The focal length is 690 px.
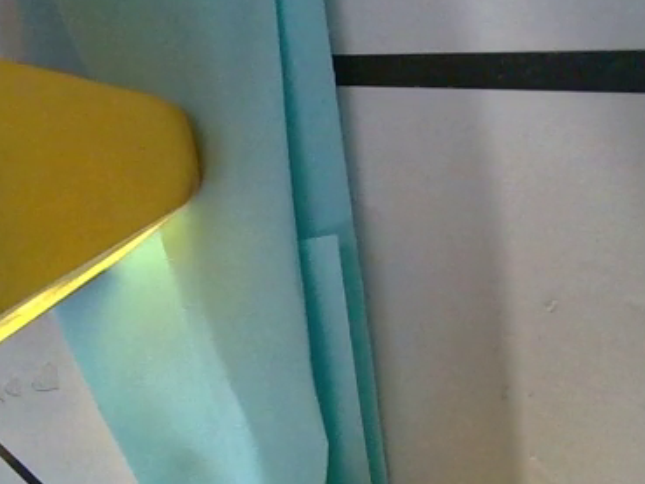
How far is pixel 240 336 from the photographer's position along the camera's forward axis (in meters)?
0.103

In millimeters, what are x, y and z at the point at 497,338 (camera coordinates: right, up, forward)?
(20, -11, 77)

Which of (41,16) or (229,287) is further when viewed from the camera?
(41,16)

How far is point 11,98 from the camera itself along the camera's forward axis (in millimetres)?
83

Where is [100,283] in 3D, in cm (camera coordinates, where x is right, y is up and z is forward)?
(-4.4, -0.8, 13.7)

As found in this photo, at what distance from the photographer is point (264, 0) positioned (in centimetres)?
9.6

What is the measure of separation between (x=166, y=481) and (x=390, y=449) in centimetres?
5.3

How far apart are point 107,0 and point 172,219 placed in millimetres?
40

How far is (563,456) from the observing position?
72mm

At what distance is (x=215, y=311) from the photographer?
0.108 meters

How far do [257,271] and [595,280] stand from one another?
4.8cm

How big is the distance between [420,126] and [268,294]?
0.032 meters

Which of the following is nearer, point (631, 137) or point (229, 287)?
point (631, 137)

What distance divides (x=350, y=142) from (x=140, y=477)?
0.079 meters

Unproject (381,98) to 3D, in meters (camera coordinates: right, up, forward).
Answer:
(0.007, 0.018, 0.088)

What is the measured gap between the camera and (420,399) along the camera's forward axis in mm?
85

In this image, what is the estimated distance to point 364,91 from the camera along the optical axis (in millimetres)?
90

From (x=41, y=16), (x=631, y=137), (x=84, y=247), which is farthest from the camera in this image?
(x=41, y=16)

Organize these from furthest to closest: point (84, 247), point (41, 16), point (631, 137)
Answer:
point (41, 16)
point (84, 247)
point (631, 137)

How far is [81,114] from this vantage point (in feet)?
0.292

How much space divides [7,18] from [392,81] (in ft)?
0.398

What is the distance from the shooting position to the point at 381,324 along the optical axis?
0.293 feet
